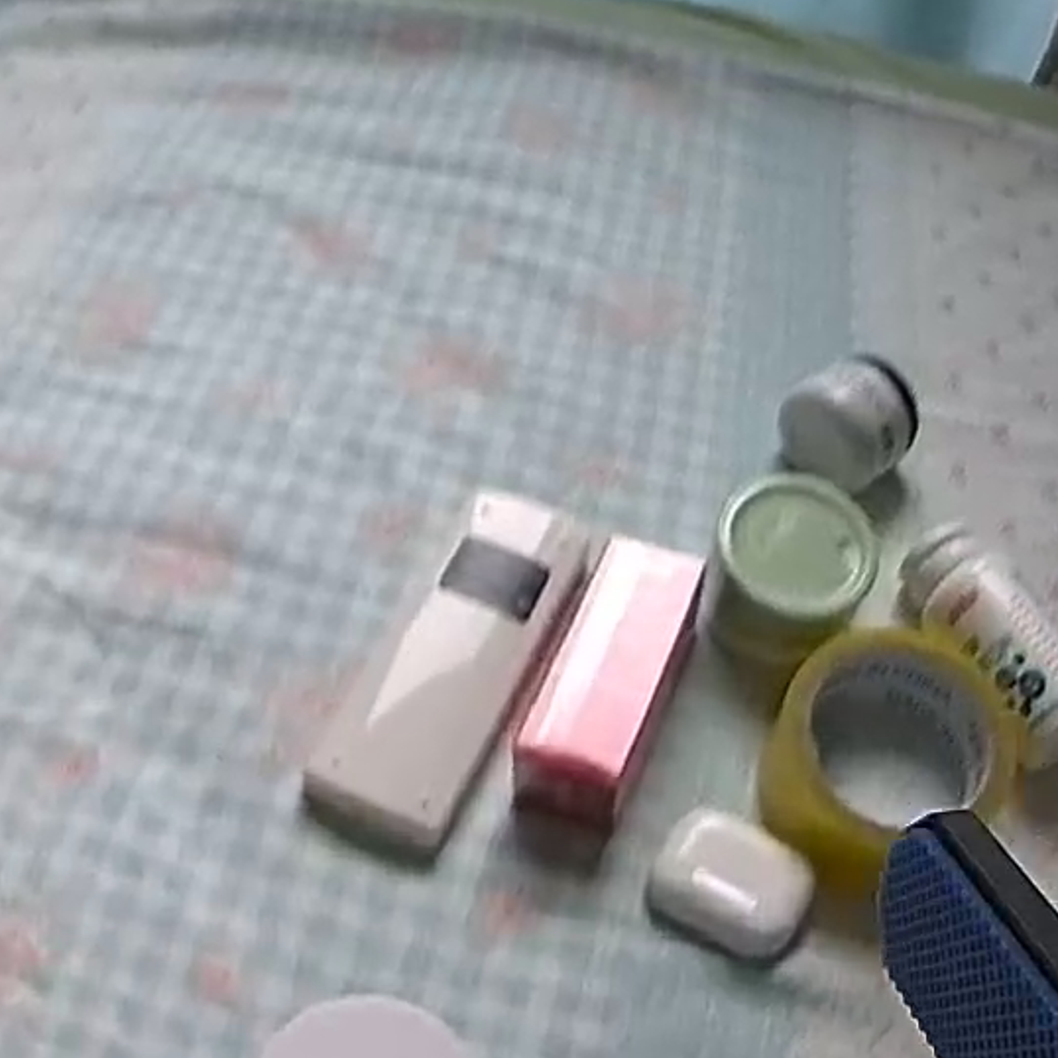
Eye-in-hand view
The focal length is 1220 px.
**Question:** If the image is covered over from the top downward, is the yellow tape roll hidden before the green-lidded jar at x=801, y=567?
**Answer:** no

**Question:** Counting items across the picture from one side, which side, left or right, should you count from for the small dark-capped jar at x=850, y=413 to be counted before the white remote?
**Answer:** right

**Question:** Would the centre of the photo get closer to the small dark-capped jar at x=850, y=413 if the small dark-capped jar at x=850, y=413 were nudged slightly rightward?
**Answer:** no

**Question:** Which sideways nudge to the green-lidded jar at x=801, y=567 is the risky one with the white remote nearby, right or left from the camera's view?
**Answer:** left

